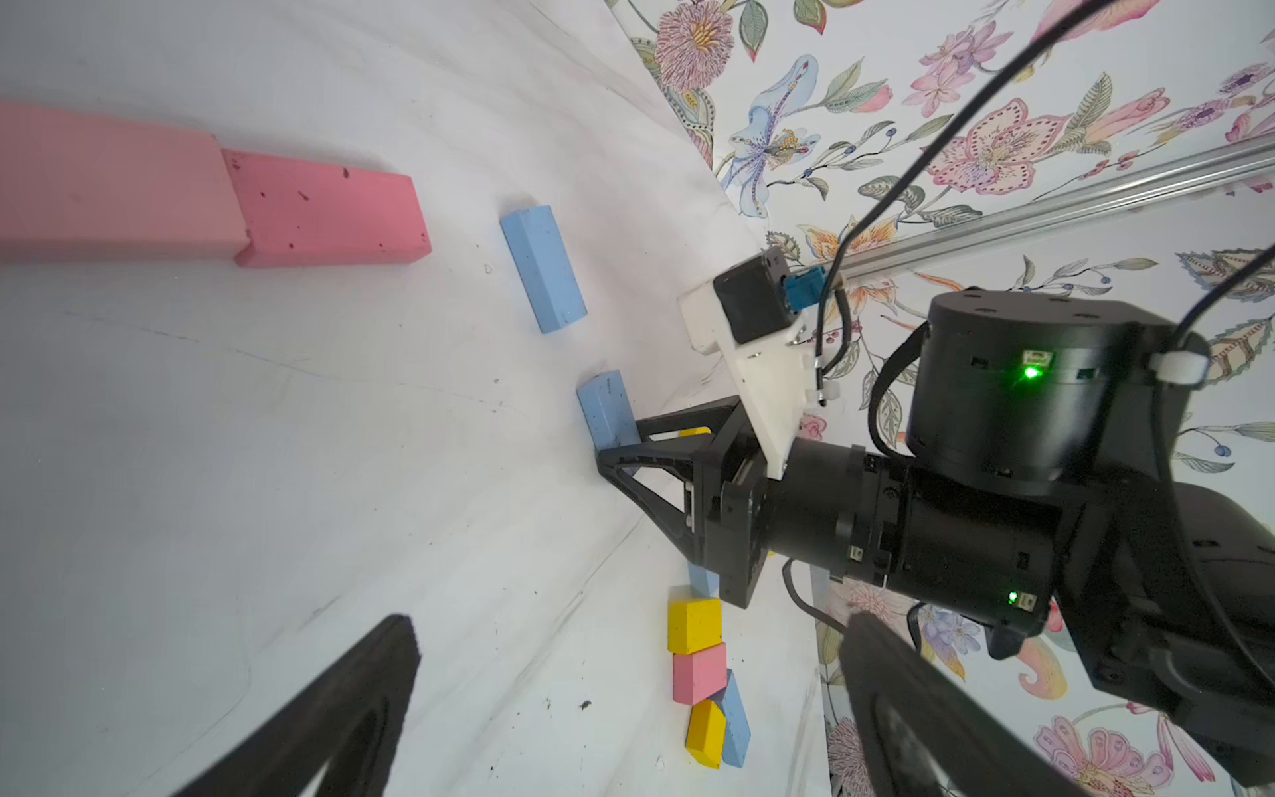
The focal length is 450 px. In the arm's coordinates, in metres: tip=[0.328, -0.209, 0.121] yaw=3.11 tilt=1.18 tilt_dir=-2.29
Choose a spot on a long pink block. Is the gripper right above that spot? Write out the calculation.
Long pink block: at (325, 214)
Where the gripper would land: (361, 609)
Gap right in the picture ~ -0.042 m
Gap up in the picture ~ 0.115 m
Picture right, in the arm's axes = (cos(yaw), sin(yaw)) = (cos(3.11), sin(3.11)) = (-1.000, 0.032)
Picture up, in the arm's axes = (-sin(yaw), cos(yaw)) = (-0.032, -1.000)
Move = gap right * picture right + gap up * picture up = -0.042 * (-1.000, 0.032) + 0.115 * (-0.032, -1.000) = (0.038, -0.116) m
Target = tip + move = (0.328, -0.209) + (0.038, -0.116) = (0.366, -0.325) m
Length of the move = sqrt(0.038**2 + (-0.116)**2) = 0.122 m
Lined up (within 0.02 m)? 0.122 >= 0.02, so no
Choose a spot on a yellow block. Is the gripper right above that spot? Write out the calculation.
Yellow block: at (706, 737)
Where the gripper would land: (361, 609)
Gap right in the picture ~ 0.241 m
Gap up in the picture ~ -0.096 m
Picture right, in the arm's axes = (cos(yaw), sin(yaw)) = (cos(3.11), sin(3.11)) = (-1.000, 0.032)
Picture up, in the arm's axes = (-sin(yaw), cos(yaw)) = (-0.032, -1.000)
Move = gap right * picture right + gap up * picture up = 0.241 * (-1.000, 0.032) + (-0.096) * (-0.032, -1.000) = (-0.238, 0.104) m
Target = tip + move = (0.328, -0.209) + (-0.238, 0.104) = (0.090, -0.105) m
Length of the move = sqrt((-0.238)**2 + 0.104**2) = 0.260 m
Lined up (within 0.02 m)? 0.260 >= 0.02, so no
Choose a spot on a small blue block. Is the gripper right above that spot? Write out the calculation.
Small blue block: at (728, 699)
Where the gripper would land: (361, 609)
Gap right in the picture ~ 0.282 m
Gap up in the picture ~ -0.084 m
Picture right, in the arm's axes = (cos(yaw), sin(yaw)) = (cos(3.11), sin(3.11)) = (-1.000, 0.032)
Picture up, in the arm's axes = (-sin(yaw), cos(yaw)) = (-0.032, -1.000)
Move = gap right * picture right + gap up * picture up = 0.282 * (-1.000, 0.032) + (-0.084) * (-0.032, -1.000) = (-0.279, 0.093) m
Target = tip + move = (0.328, -0.209) + (-0.279, 0.093) = (0.049, -0.116) m
Length of the move = sqrt((-0.279)**2 + 0.093**2) = 0.294 m
Lined up (within 0.02 m)? 0.294 >= 0.02, so no
